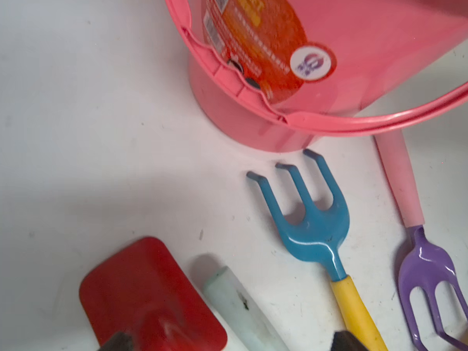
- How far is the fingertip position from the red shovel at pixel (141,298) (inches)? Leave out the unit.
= 4.0
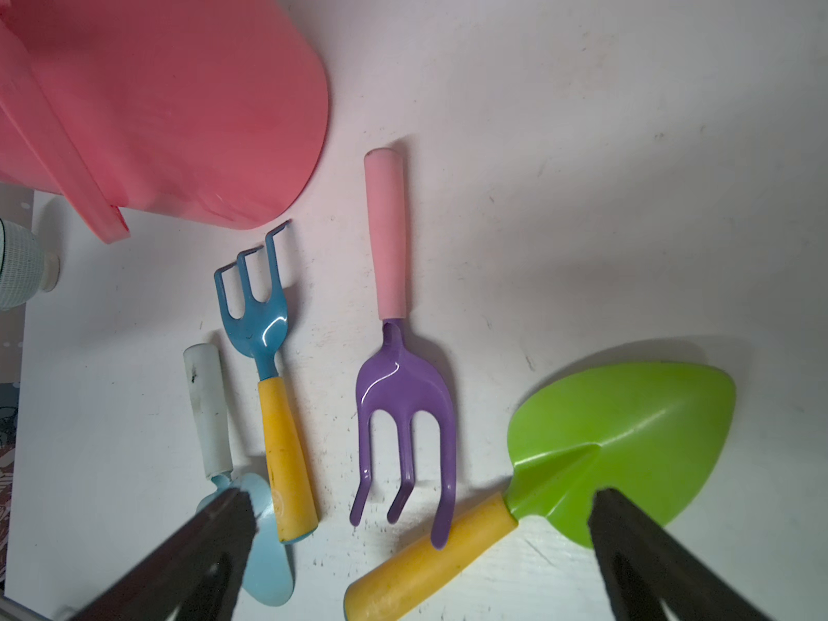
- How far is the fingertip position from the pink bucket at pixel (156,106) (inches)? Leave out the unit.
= 8.1
